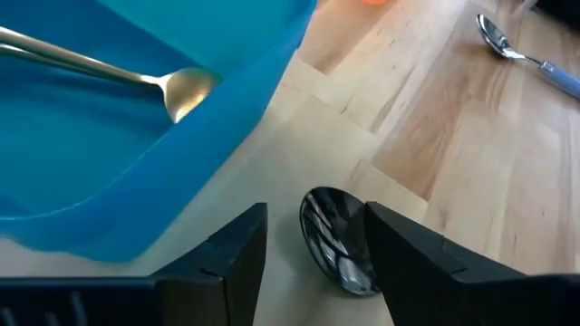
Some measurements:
If a flash went off at the camera, which object would its light reach last, the handle at [565, 76] or the gold spoon at [186, 85]? the handle
Claim one: the gold spoon at [186, 85] sits left of the handle at [565, 76]. Claim two: the gold spoon at [186, 85] sits right of the handle at [565, 76]. Which claim is true, the first claim or the second claim? the first claim
If the wrist camera were rolled a full turn about its viewing axis before the shot, which side of the handle at [565, 76] would the gold spoon at [186, 85] appear on, left or right? left
If this scene were split into depth-ordered layers for compositing, would the layer for the handle at [565, 76] sit above the layer for the gold spoon at [186, 85]? no
